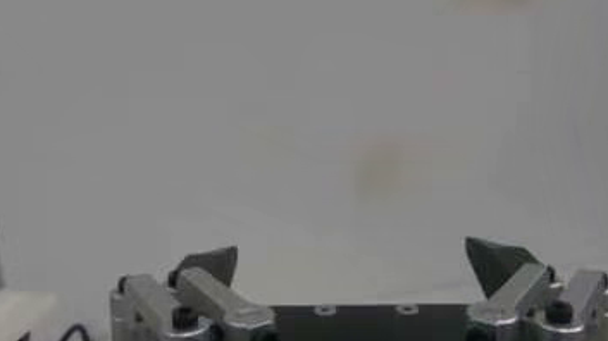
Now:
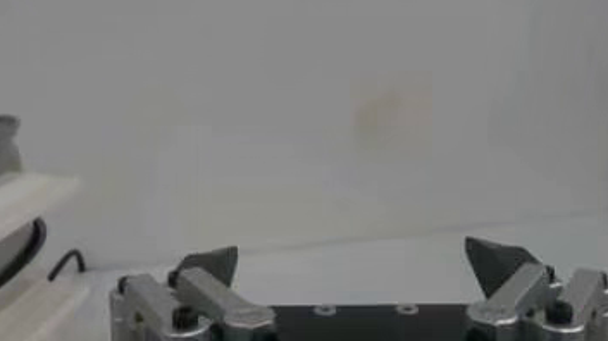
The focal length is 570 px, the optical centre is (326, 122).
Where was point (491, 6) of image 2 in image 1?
[493, 54]
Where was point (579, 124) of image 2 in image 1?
[593, 171]
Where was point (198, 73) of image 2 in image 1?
[194, 138]
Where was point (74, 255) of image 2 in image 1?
[77, 330]
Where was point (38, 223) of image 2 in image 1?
[22, 339]
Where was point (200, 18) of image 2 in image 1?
[193, 83]
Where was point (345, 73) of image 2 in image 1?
[345, 131]
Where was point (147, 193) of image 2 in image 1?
[147, 264]
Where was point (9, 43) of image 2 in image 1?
[1, 118]
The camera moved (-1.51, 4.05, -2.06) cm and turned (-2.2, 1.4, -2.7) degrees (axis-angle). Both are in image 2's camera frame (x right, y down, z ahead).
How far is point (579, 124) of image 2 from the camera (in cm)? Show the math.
In image 1: (593, 171)
Lens distortion: small
Corrected for the turn = (593, 171) rotated by (2.2, -1.4, 2.7) degrees = (573, 161)
Disparity in y = 161 - 124 = 37 px
Pixels from centre = 161 - 122 = 39 px
Depth = (focal length * move down - pixels from centre * move ahead) / disparity = (570 * 4.05 - 39 * (-2.06)) / 37 = (2308.5 - (-80.34)) / 37 = 2388.84 / 37 = 64.6 cm
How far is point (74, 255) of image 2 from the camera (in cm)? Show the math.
In image 1: (77, 330)
Lens distortion: small
Corrected for the turn = (77, 330) rotated by (2.2, -1.4, 2.7) degrees = (55, 296)
Disparity in y = 296 - 255 = 41 px
Pixels from centre = 296 - 122 = 174 px
Depth = (focal length * move down - pixels from centre * move ahead) / disparity = (570 * 4.05 - 174 * (-2.06)) / 41 = (2308.5 - (-358.44)) / 41 = 2666.94 / 41 = 65.0 cm
